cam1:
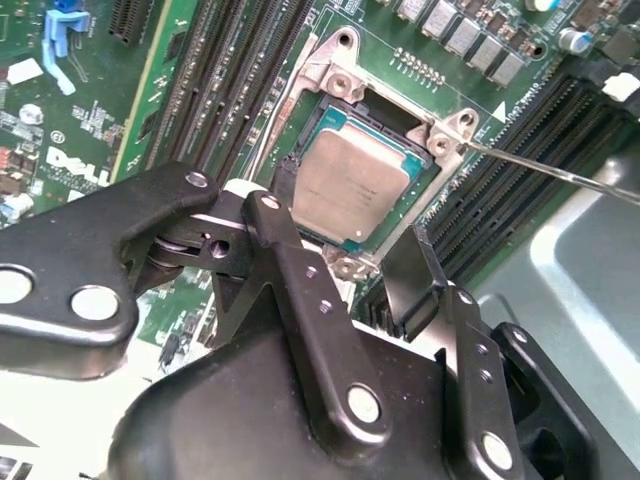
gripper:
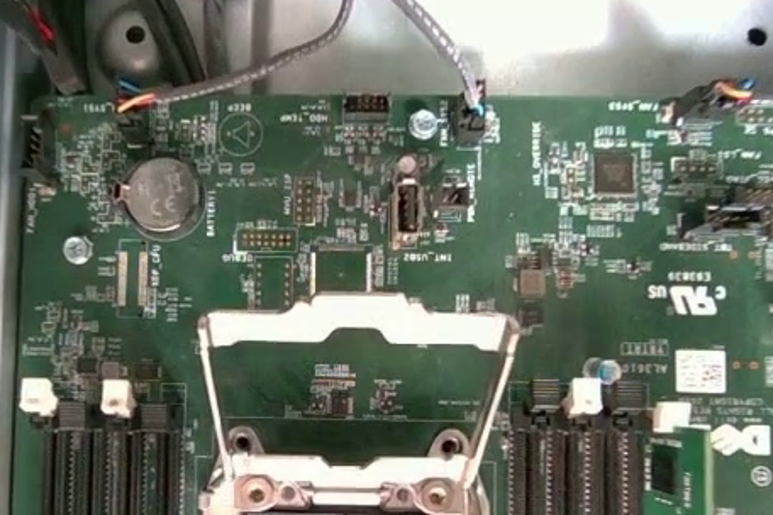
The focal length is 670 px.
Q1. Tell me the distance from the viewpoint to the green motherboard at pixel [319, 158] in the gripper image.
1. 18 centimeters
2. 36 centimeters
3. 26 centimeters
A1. 1.

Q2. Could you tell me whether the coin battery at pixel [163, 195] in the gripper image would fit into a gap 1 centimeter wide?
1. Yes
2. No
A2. 2.

